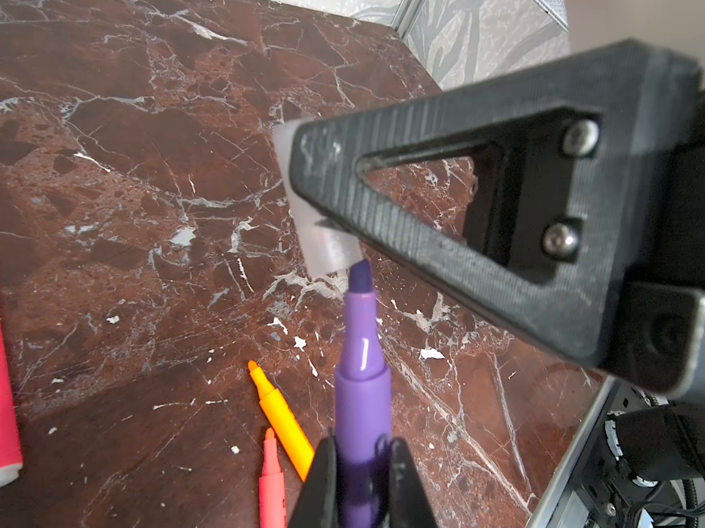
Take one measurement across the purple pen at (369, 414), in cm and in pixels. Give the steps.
Real size: about 1.2 cm
Edge pixels: (335, 414), (390, 414)
Size in pixels = 390 - 335 = 55 px
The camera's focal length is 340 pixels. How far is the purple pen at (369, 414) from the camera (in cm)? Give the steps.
Distance = focal length * real size / size in pixels = 340 * 1.2 / 55 = 7.4 cm
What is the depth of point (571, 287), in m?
0.07
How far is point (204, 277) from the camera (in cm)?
26.5
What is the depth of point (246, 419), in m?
0.23
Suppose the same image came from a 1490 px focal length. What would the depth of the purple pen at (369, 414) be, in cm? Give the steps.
Distance = focal length * real size / size in pixels = 1490 * 1.2 / 55 = 32.5 cm
